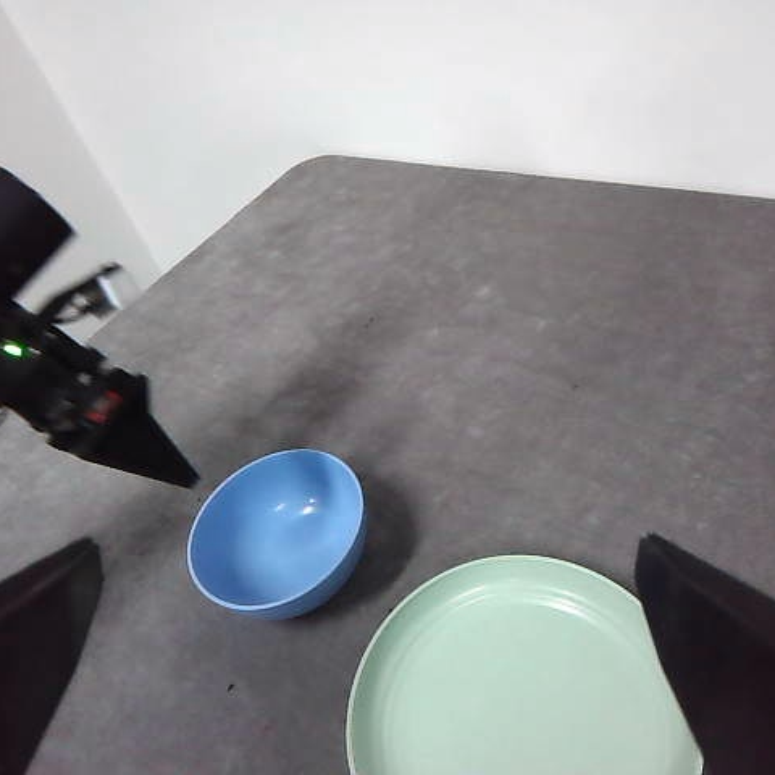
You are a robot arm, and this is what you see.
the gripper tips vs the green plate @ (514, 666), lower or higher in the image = higher
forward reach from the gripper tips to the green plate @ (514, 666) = 25.4 cm
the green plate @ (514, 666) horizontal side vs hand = right
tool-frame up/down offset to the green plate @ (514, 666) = down: 25.4 cm
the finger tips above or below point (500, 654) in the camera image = above
